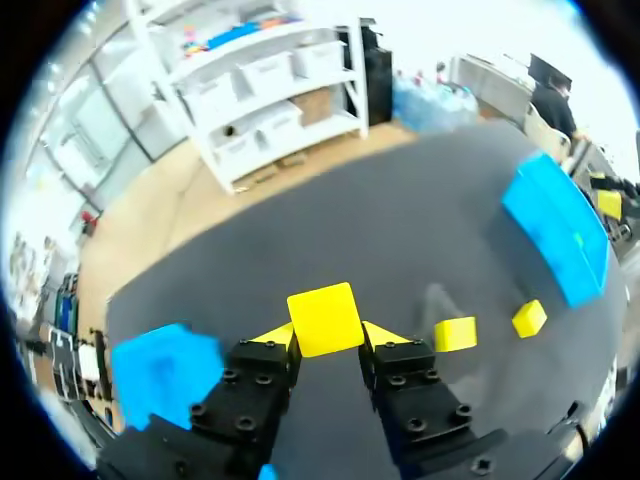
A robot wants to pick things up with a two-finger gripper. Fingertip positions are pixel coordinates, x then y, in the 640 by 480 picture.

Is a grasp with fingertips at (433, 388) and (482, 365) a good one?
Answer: No

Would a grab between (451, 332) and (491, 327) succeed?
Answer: No

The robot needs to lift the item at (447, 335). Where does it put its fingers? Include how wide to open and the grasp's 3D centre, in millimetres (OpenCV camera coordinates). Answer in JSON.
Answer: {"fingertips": [[445, 310], [453, 359]], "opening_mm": 55, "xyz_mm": [123, 93, 176]}

